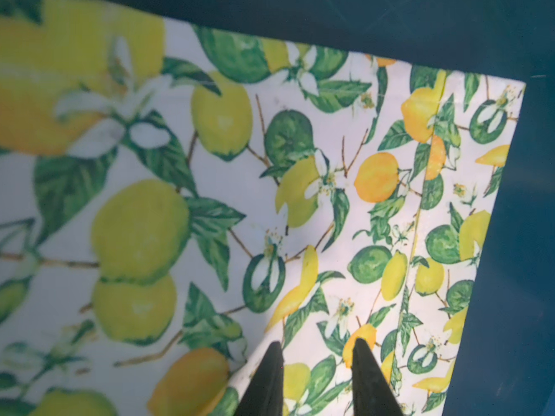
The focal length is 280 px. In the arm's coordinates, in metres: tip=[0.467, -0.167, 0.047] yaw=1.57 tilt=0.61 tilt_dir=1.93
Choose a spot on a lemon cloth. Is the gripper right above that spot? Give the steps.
Lemon cloth: at (193, 194)
Where the gripper would land: (289, 308)
Offset right in the image ~ -0.029 m
Offset up in the image ~ 0.048 m
Image right, in the arm's axes = (cos(yaw), sin(yaw)) = (cos(1.57), sin(1.57)) = (0.001, 1.000)
Image up, in the arm's axes = (-sin(yaw), cos(yaw)) = (-1.000, 0.001)
Move = offset right * image right + offset up * image up = -0.029 * (0.001, 1.000) + 0.048 * (-1.000, 0.001) = (-0.048, -0.029) m
Target = tip + move = (0.467, -0.167) + (-0.048, -0.029) = (0.419, -0.196) m
Distance to move = sqrt((-0.048)**2 + (-0.029)**2) = 0.056 m
Lined up (within 0.02 m)? 0.056 >= 0.02, so no
